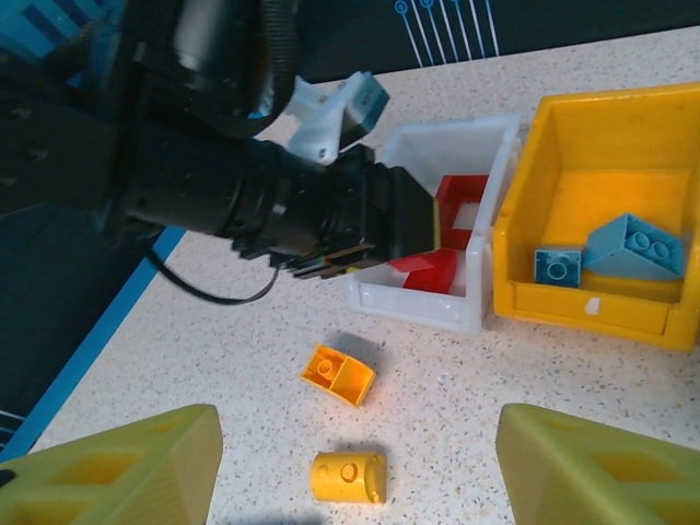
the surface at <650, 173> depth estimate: 351 mm
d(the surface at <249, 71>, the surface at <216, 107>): 23 mm
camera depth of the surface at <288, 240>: 228 mm
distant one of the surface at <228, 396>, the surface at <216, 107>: The surface at <228, 396>
